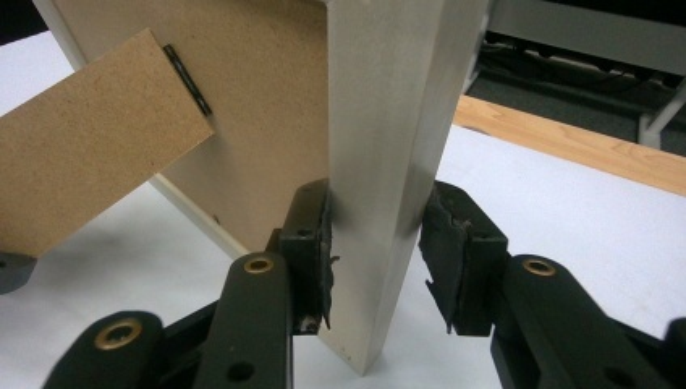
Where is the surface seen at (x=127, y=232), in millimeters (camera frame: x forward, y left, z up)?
(245, 151, -27)

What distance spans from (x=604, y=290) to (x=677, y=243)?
3.31 inches

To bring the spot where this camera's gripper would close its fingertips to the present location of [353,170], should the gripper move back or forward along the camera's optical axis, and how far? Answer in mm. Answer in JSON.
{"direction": "back", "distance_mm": 30}

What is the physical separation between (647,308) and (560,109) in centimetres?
163.5

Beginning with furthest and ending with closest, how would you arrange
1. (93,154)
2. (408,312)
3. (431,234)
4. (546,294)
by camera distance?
(408,312)
(93,154)
(431,234)
(546,294)

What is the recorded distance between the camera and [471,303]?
7.6cm

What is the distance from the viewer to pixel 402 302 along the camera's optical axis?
0.217 m

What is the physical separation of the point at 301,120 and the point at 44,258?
0.225 m

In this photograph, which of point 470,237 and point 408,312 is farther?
point 408,312

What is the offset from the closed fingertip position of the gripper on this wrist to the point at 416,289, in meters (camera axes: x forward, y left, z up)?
(0.111, -0.038, -0.054)

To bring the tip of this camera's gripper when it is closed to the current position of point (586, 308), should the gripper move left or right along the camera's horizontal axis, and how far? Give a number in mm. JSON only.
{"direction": "right", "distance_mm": 31}

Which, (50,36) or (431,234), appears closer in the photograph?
(431,234)

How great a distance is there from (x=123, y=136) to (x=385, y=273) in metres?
0.140

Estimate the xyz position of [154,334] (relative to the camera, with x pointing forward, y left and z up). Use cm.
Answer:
(5.6, 3.0, -2.2)

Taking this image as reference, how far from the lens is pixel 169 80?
0.534ft

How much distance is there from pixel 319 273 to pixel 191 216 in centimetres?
20.5

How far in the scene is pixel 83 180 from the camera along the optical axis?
0.163 m

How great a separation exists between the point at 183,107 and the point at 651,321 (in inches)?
11.55

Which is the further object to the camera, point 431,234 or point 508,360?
point 431,234

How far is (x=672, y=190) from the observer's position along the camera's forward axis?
31.9cm

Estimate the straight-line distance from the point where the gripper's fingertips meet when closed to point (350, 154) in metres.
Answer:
0.037

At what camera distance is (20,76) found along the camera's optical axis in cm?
38.0

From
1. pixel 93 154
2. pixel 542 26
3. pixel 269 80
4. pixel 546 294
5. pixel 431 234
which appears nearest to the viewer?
pixel 546 294

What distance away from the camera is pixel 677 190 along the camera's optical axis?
0.320m

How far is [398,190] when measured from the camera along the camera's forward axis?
0.251ft

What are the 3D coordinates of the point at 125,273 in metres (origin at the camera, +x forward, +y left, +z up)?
(0.223, 0.139, -0.051)

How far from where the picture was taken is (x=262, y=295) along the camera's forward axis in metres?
0.061
